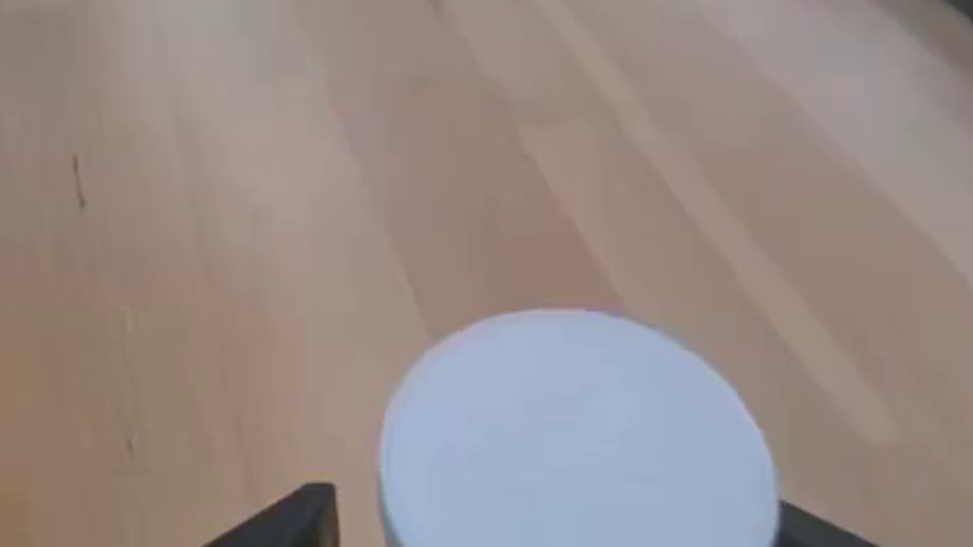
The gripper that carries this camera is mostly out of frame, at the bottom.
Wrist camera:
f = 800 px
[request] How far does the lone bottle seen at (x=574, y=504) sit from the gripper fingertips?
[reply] From the fingertips, the distance to the lone bottle seen at (x=574, y=504) comes to 29 mm.
